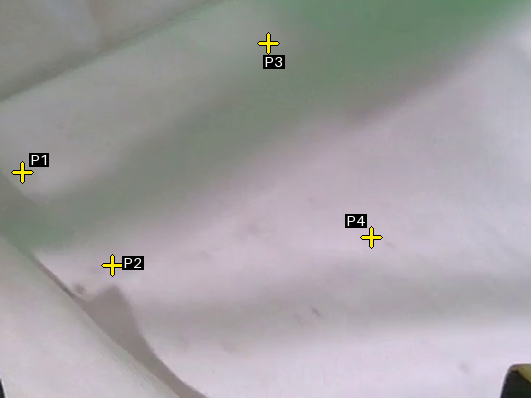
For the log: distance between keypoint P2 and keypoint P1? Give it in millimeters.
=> Roughly 32 mm in a straight line.
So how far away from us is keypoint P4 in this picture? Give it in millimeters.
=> It's 174 mm away.
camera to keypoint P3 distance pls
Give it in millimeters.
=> I'd say 151 mm.
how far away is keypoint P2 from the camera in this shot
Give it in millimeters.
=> Somewhere near 142 mm.
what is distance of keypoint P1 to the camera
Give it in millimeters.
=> The camera is 130 mm from keypoint P1.
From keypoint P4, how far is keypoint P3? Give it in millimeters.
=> Somewhere around 66 mm.
